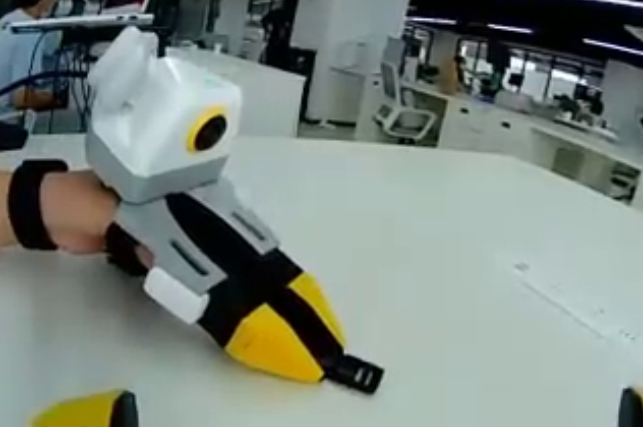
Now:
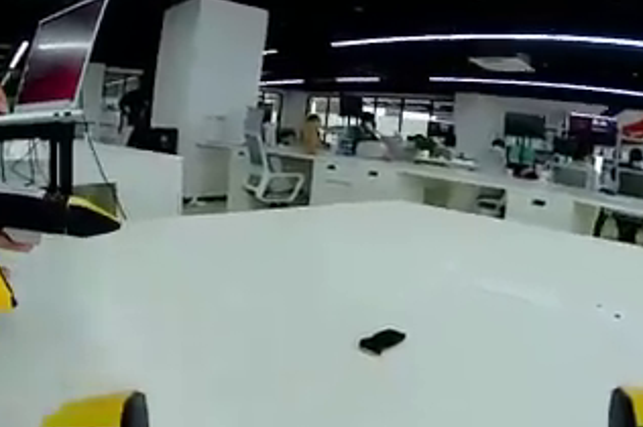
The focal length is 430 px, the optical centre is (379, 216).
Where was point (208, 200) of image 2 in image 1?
[337, 124]
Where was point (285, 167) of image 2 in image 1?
[418, 104]
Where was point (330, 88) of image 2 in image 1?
[481, 33]
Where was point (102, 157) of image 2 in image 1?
[219, 68]
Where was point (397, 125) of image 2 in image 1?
[546, 82]
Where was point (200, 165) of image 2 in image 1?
[332, 89]
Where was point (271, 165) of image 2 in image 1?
[404, 99]
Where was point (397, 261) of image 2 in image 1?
[464, 233]
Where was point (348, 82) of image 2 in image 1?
[500, 30]
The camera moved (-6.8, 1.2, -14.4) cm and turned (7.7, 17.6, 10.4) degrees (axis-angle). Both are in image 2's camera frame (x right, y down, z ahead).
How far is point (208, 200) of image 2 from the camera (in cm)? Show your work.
Match in image 1: (337, 124)
Lens distortion: too large to triangulate
Depth ≈ 458.2 cm
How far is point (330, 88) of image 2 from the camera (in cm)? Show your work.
Match in image 1: (481, 33)
Lens distortion: too large to triangulate
Depth ≈ 547.1 cm
